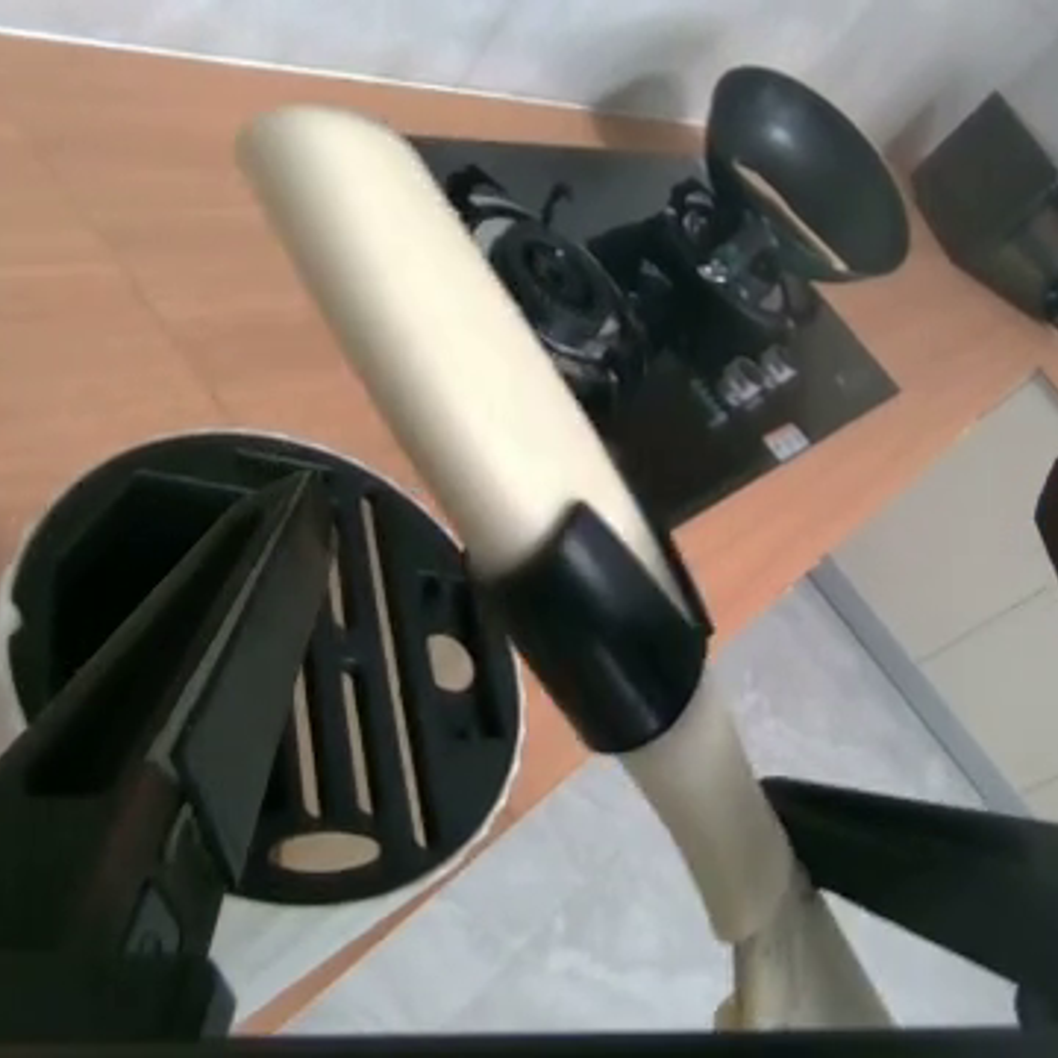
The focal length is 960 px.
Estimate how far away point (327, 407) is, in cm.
59.8
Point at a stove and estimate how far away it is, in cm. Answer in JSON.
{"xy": [565, 277], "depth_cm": 77.6}
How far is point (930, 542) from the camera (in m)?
2.008
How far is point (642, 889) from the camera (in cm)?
157.7
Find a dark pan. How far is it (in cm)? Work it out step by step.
Position in the image: (818, 163)
Edges: (714, 93), (897, 263)
Apparent size = √((897 - 714)² + (263 - 93)²) = 250 px
Real size ≈ 27.0 cm
Depth = focal length × real size / apparent size = 960 × 27.0 / 250 = 103.7 cm
